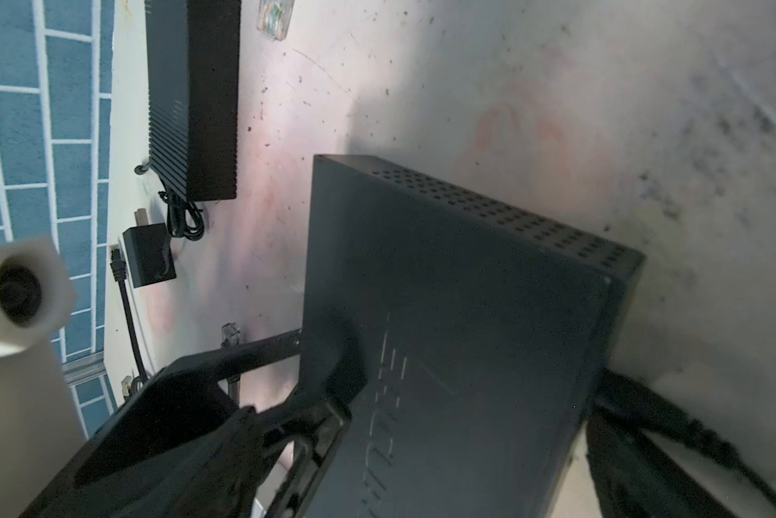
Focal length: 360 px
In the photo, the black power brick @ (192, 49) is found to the left of the gripper.
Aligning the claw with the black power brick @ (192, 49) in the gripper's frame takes 11.3 centimetres to the left and 7.7 centimetres up.
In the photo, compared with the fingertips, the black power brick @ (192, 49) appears higher.
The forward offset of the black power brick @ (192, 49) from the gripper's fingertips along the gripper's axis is 13.7 centimetres.
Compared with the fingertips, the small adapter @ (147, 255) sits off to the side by 23.3 centimetres to the left.
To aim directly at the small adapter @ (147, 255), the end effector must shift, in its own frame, down.
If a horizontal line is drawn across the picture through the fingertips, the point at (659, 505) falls below it.
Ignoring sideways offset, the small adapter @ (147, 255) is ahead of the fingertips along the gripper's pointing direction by 20.3 centimetres.
